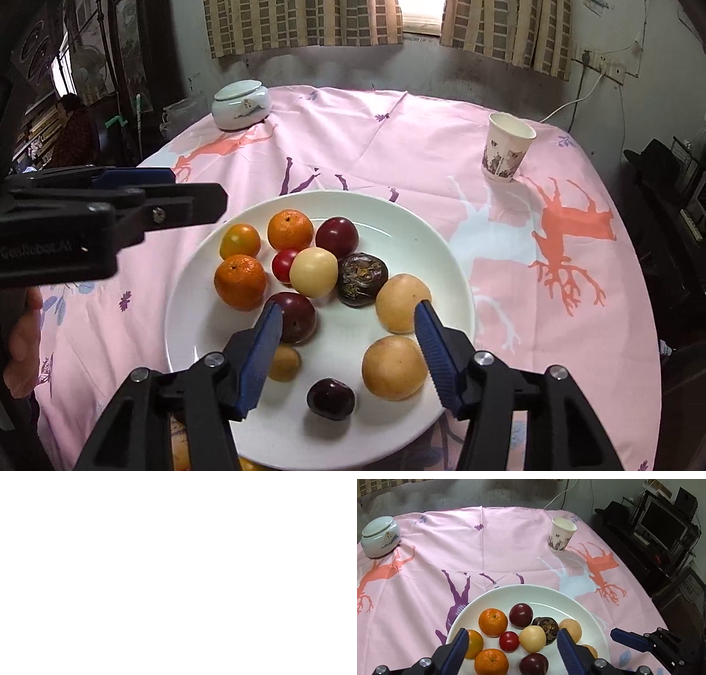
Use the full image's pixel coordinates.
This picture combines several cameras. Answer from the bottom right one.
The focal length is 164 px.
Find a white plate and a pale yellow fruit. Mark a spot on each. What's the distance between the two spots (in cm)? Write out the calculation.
White plate: at (526, 589), depth ≈ 29.6 cm
Pale yellow fruit: at (532, 638), depth ≈ 21.6 cm
Difference in the image plane ≈ 6.8 cm
Depth difference = 29.6 - 21.6 = 8.0 cm
Total distance = √(difference in the image plane² + depth difference²) = √(6.8² + 8.0²) = 10.5 cm
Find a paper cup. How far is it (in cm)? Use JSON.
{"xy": [561, 533], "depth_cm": 38.8}
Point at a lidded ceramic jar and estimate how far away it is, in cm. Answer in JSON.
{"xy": [380, 540], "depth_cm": 31.9}
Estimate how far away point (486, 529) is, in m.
0.463
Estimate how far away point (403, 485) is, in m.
0.704
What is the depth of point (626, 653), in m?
0.246
